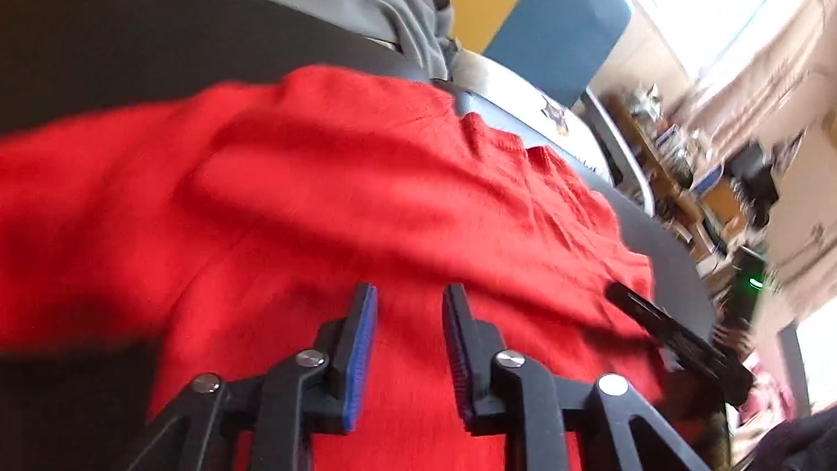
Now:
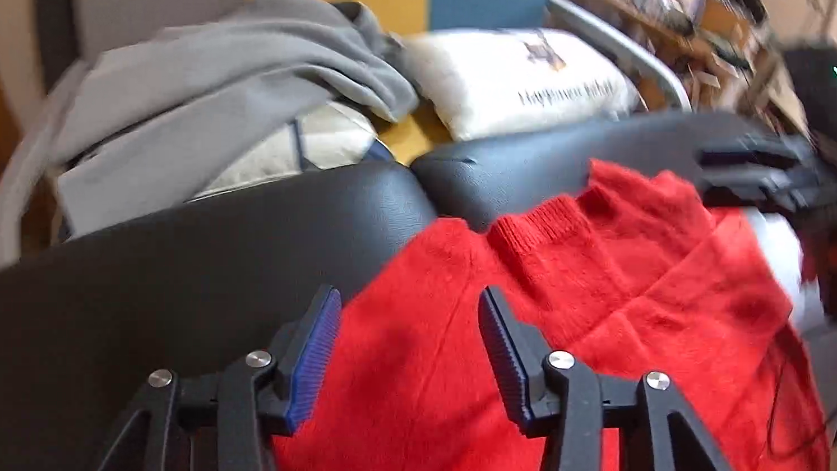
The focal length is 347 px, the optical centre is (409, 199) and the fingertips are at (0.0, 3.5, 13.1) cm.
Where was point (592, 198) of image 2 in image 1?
[536, 152]
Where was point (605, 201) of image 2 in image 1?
[544, 159]
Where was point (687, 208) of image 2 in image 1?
[604, 217]
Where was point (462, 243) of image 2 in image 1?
[445, 101]
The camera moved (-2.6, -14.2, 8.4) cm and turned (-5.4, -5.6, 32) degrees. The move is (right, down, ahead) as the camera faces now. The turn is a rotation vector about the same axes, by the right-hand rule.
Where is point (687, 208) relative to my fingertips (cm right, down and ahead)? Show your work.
Match in image 1: (604, 217)
Lens distortion: too large to triangulate
Depth by eye ≈ 21.8 cm
Right of the camera ≈ 23.0 cm
Down from the camera ≈ 0.7 cm
Offset = (right, down, depth) − fingertips = (23.0, 0.7, 21.8) − (0.0, 3.5, 13.1) = (23.0, -2.8, 8.7) cm
Between the fingers? no
